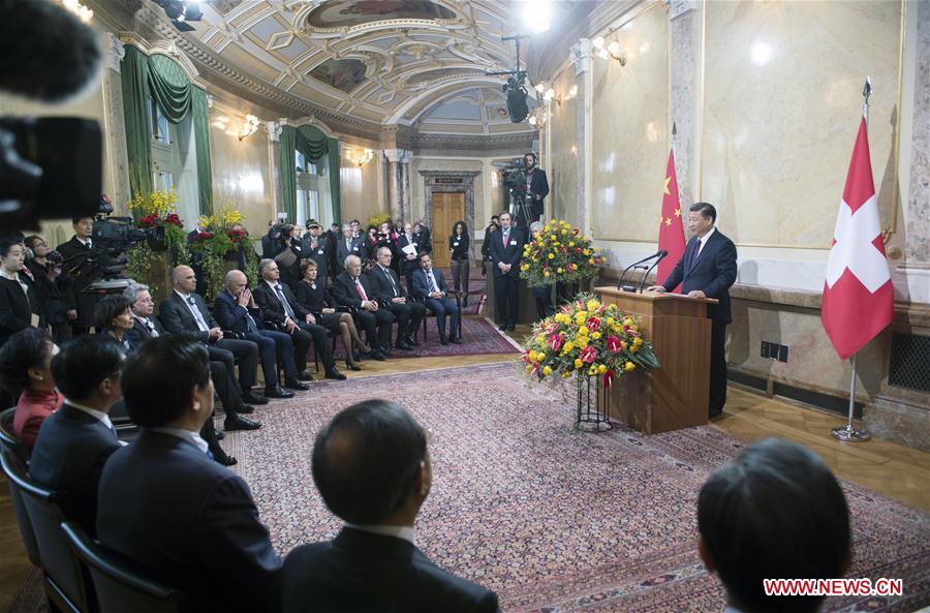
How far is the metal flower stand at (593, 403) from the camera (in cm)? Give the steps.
Opposite edges: (594, 375), (593, 432)
Real size: about 38.1 cm
Apparent size = sqrt((594 - 593)^2 + (432 - 375)^2) = 57 px
Focal length: about 630 px
Depth = focal length * real size / apparent size = 630 * 38.1 / 57 = 421.1 cm
